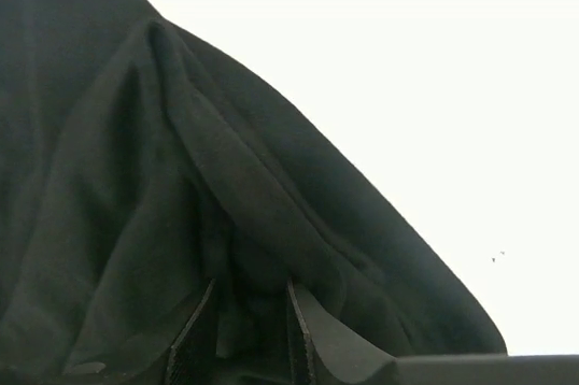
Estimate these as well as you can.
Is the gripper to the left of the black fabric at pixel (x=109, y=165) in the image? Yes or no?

No

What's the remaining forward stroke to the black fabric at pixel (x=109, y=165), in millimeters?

34 millimeters

